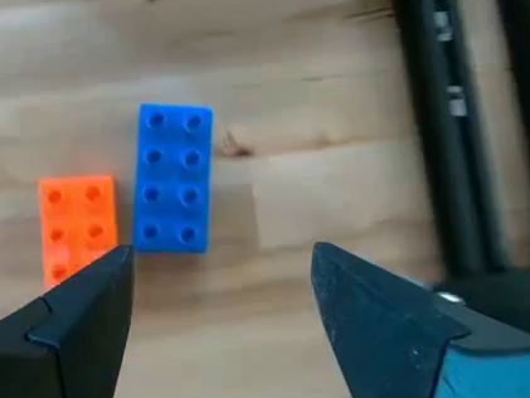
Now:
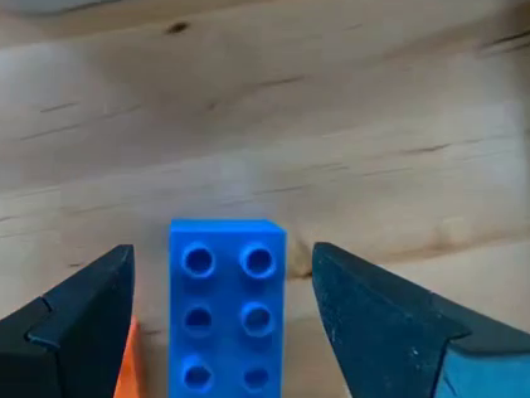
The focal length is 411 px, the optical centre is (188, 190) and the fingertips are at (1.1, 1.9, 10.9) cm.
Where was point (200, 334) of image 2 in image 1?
[155, 167]
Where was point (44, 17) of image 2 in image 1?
out of view
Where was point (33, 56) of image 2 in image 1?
[60, 11]
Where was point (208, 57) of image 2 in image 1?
[172, 16]
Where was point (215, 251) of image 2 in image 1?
[167, 116]
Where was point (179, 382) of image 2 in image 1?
[140, 197]
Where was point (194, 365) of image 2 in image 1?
[149, 187]
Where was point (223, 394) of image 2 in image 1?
[169, 207]
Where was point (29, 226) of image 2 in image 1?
[46, 113]
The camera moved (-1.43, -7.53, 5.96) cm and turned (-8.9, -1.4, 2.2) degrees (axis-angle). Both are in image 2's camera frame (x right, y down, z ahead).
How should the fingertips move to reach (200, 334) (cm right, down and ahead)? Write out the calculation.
Same point in image 1: (155, 167)
Lens distortion: small
With the camera's turn undone = (155, 167) rotated by (8.9, 1.4, -2.2) degrees = (162, 103)
Shift in y = 103 - 334 = -231 px
Pixels from centre = 103 - 190 = -87 px
Depth = (focal length · move down - pixels from centre · move ahead) / shift = (411 · (-7.53) - (-87) · 5.96) / (-231) = (-3094.83 - (-518.52)) / (-231) = -2576.31 / (-231) = 11.2 cm
Right of the camera = (x - centre x) · depth / focal length = (200 - 188) · 11.2 / 411 = 0.3 cm
Down from the camera = (y - centre y) · depth / focal length = (334 - 190) · 11.2 / 411 = 3.9 cm
From the fingertips = (right, down, depth) - fingertips = (0.3, 3.9, 11.2) - (1.1, 1.9, 10.9) = (-0.8, 2.0, 0.3) cm
Is that point where the fingertips would close? no
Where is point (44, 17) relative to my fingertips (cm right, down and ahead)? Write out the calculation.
Same point in image 1: out of view, so can't triangulate
Estimated depth ≈ 12.7 cm
Right of the camera = (x - centre x) · depth / focal length = (44 - 188) · 12.7 / 411 = -4.4 cm
Down from the camera = (y - centre y) · depth / focal length = (17 - 190) · 12.7 / 411 = -5.3 cm
From the fingertips = (right, down, depth) - fingertips = (-4.4, -5.3, 12.7) - (1.1, 1.9, 10.9) = (-5.5, -7.2, 1.8) cm
Is that point where the fingertips would close? no
